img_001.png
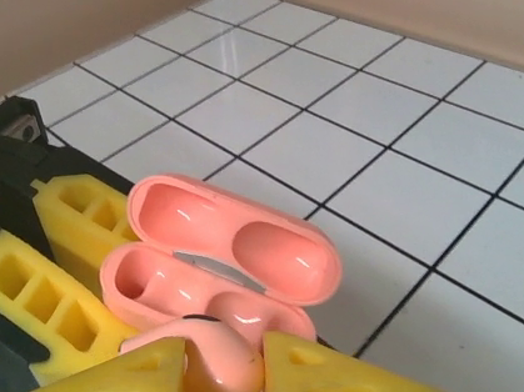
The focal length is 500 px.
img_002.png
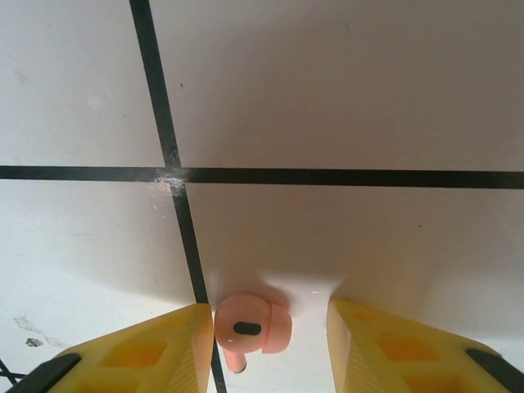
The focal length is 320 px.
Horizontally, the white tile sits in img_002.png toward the left.
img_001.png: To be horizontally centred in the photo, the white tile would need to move left.
